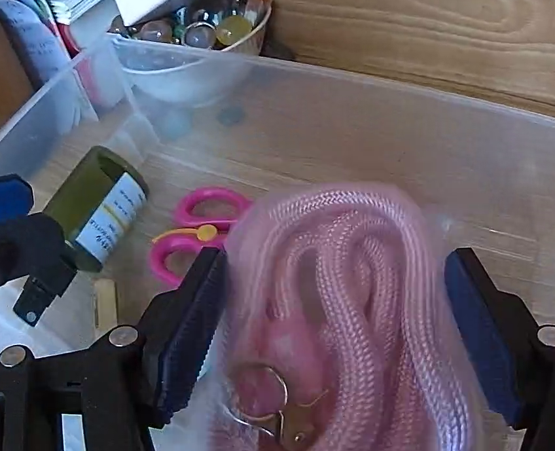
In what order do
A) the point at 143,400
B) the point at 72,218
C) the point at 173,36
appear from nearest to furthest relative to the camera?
the point at 143,400, the point at 72,218, the point at 173,36

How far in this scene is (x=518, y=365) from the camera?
6.6 cm

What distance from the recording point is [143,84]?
21.9cm

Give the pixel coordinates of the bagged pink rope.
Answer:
(343, 351)

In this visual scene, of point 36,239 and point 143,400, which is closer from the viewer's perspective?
point 143,400

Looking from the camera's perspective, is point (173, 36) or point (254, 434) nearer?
point (254, 434)

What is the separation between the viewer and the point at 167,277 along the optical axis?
17.9cm

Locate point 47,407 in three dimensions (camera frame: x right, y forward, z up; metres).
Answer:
(-0.050, 0.071, -0.041)

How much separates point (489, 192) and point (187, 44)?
0.182 meters

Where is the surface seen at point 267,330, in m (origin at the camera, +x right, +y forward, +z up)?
(-0.004, 0.131, -0.035)

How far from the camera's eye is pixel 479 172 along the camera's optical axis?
0.154 meters

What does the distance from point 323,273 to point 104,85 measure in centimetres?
16.8

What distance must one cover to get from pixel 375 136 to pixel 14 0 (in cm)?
23.3

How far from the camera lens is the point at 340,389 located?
0.368 feet

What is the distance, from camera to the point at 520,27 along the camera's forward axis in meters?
0.192

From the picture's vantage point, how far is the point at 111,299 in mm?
177

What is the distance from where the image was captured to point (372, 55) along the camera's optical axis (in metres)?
0.257

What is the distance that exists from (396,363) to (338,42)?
0.225 meters
